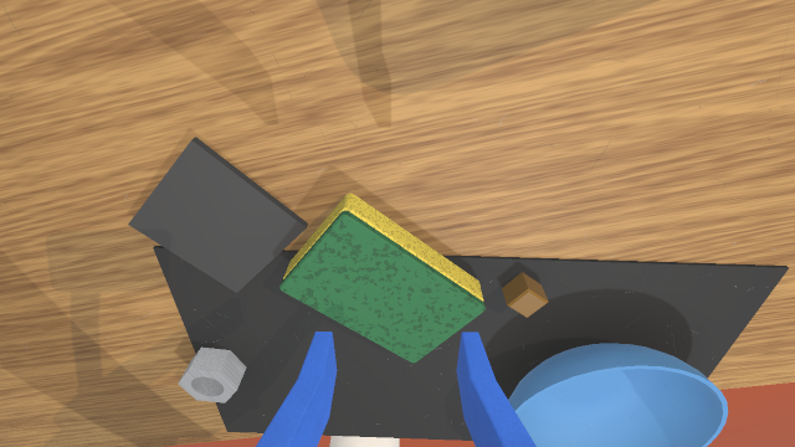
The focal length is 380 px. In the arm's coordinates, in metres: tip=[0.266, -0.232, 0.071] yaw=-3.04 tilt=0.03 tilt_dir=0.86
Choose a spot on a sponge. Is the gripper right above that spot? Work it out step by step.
Sponge: pixel (381, 282)
Where the gripper would land: (401, 207)
Error right in the image ≈ -0.011 m
Error up in the image ≈ -0.034 m
Image right, in the arm's axes = (cos(yaw), sin(yaw)) = (cos(-3.04), sin(-3.04)) = (-0.995, -0.101)
Image up, in the arm's axes = (-sin(yaw), cos(yaw)) = (0.101, -0.995)
Move = error right × image right + error up × image up = -0.011 × (-0.995, -0.101) + (-0.034) × (0.101, -0.995) = (0.008, 0.035) m
New position = tip + move = (0.266, -0.232) + (0.008, 0.035) = (0.274, -0.197) m
Length of the move = √(0.008² + 0.035²) = 0.036 m
Lined up (within 0.02 m)? 0.036 ≥ 0.02, so no
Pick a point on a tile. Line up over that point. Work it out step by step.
Tile: pixel (216, 217)
Where the gripper would land: (401, 207)
Error right in the image ≈ -0.109 m
Error up in the image ≈ -0.004 m
Image right, in the arm's axes = (cos(yaw), sin(yaw)) = (cos(-3.04), sin(-3.04)) = (-0.995, -0.101)
Image up, in the arm's axes = (-sin(yaw), cos(yaw)) = (0.101, -0.995)
Move = error right × image right + error up × image up = -0.109 × (-0.995, -0.101) + (-0.004) × (0.101, -0.995) = (0.108, 0.015) m
New position = tip + move = (0.266, -0.232) + (0.108, 0.015) = (0.374, -0.217) m
Length of the move = √(0.108² + 0.015²) = 0.109 m
Lined up before moving (within 0.02 m)? 0.109 ≥ 0.02, so no
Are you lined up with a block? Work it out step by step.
Block: pixel (524, 294)
Where the gripper would land: (401, 207)
Error right in the image ≈ 0.076 m
Error up in the image ≈ -0.049 m
Image right, in the arm's axes = (cos(yaw), sin(yaw)) = (cos(-3.04), sin(-3.04)) = (-0.995, -0.101)
Image up, in the arm's axes = (-sin(yaw), cos(yaw)) = (0.101, -0.995)
Move = error right × image right + error up × image up = 0.076 × (-0.995, -0.101) + (-0.049) × (0.101, -0.995) = (-0.081, 0.041) m
New position = tip + move = (0.266, -0.232) + (-0.081, 0.041) = (0.185, -0.191) m
Length of the move = √((-0.081)² + 0.041²) = 0.091 m
Lined up (within 0.02 m)? 0.091 ≥ 0.02, so no
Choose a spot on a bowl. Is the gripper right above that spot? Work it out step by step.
Bowl: pixel (619, 400)
Where the gripper would land: (401, 207)
Error right in the image ≈ 0.179 m
Error up in the image ≈ -0.176 m
Image right, in the arm's axes = (cos(yaw), sin(yaw)) = (cos(-3.04), sin(-3.04)) = (-0.995, -0.101)
Image up, in the arm's axes = (-sin(yaw), cos(yaw)) = (0.101, -0.995)
Move = error right × image right + error up × image up = 0.179 × (-0.995, -0.101) + (-0.176) × (0.101, -0.995) = (-0.196, 0.157) m
New position = tip + move = (0.266, -0.232) + (-0.196, 0.157) = (0.070, -0.075) m
Length of the move = √((-0.196)² + 0.157²) = 0.251 m
Lined up (within 0.02 m)? 0.251 ≥ 0.02, so no
